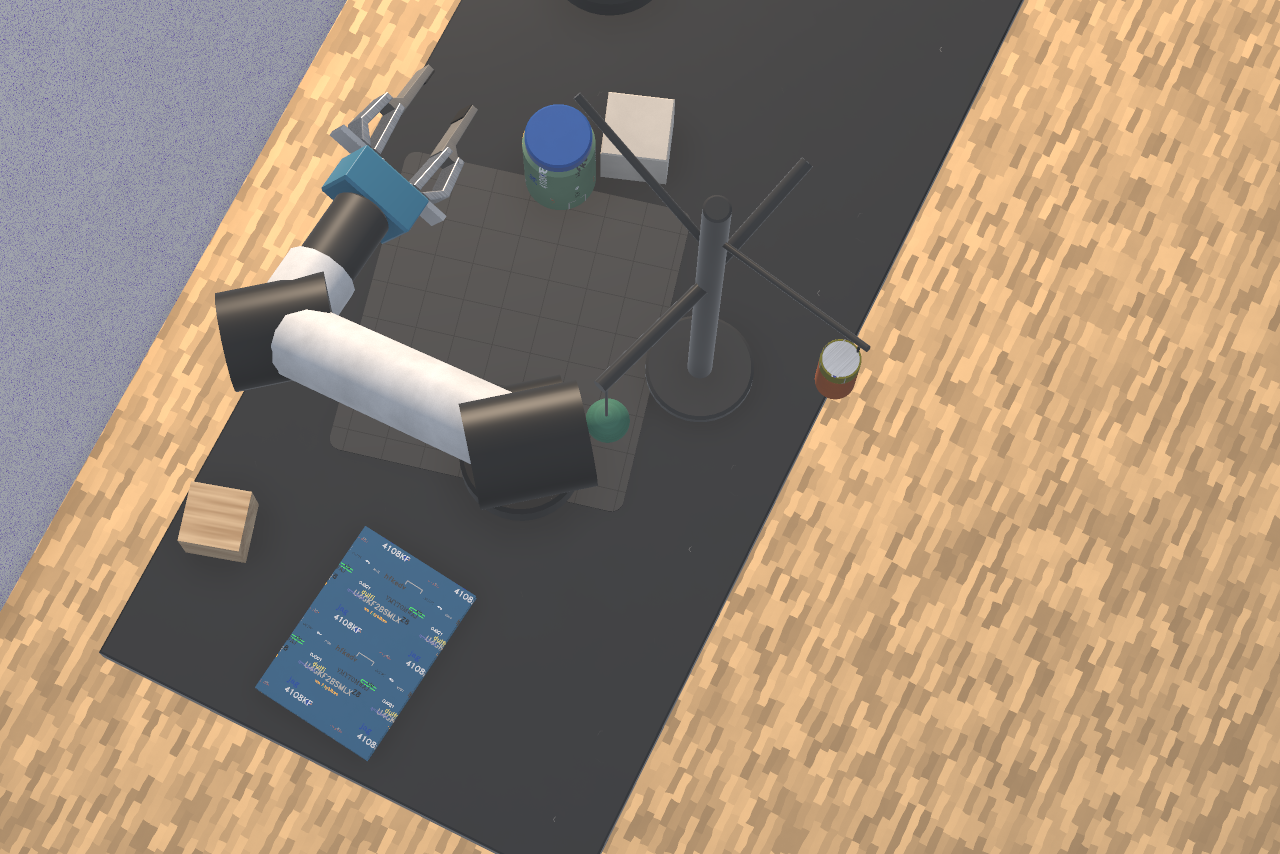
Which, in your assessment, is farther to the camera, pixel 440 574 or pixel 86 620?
pixel 86 620

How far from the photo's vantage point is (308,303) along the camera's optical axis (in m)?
2.308

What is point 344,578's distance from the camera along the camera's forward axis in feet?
8.287

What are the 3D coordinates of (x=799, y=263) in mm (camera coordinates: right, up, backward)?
(154, 158, -2622)

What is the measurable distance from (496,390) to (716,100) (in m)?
0.602

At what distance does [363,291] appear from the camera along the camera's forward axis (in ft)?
8.562

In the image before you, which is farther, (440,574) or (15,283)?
(15,283)

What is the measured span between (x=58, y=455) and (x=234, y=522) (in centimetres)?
91.3

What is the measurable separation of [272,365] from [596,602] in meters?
0.412

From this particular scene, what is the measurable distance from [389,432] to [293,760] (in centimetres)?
91.0

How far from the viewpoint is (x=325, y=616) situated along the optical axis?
8.256ft

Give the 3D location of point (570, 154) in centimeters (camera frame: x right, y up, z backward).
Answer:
(-6.5, 25.4, -252.2)

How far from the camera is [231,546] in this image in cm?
249.2

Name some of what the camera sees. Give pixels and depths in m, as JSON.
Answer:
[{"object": "ball", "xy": [608, 423], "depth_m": 2.400}, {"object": "battery", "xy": [837, 369], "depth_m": 2.147}]

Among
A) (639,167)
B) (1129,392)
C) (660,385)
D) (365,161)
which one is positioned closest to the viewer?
(639,167)

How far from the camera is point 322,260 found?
2.346m

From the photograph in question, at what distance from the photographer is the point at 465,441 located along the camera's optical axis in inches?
85.05

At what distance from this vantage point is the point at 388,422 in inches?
87.87
